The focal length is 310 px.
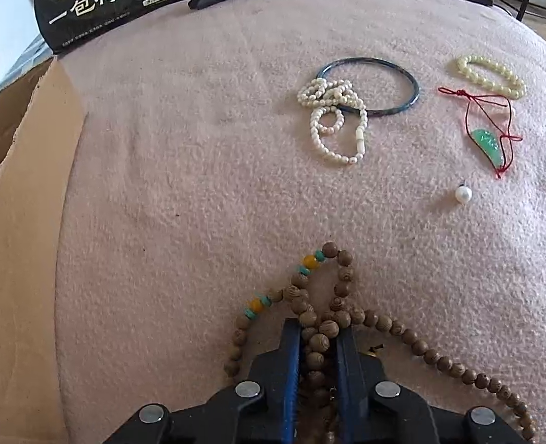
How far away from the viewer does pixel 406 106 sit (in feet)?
0.568

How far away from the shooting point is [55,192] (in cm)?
15.9

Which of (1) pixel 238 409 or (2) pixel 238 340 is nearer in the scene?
(1) pixel 238 409

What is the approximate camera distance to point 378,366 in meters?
0.083

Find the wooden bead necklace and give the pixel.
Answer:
(339, 306)

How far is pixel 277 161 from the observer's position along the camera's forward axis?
0.161m

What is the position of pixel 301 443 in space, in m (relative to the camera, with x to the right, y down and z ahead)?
(0.007, 0.076, 0.088)

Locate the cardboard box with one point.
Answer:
(18, 255)

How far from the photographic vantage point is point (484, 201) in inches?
5.32

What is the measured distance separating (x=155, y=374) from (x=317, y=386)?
0.069 meters

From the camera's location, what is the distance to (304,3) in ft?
0.944

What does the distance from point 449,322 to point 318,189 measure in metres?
0.086

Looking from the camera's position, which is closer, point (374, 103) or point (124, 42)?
point (374, 103)

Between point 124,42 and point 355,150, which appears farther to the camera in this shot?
point 124,42

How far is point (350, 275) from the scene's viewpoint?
12.2cm

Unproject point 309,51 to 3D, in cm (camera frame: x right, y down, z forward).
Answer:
(2.5, -13.6, 22.1)

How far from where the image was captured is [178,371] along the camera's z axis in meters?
0.114

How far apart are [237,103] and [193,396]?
0.558ft

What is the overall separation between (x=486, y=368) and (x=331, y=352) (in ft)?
0.225
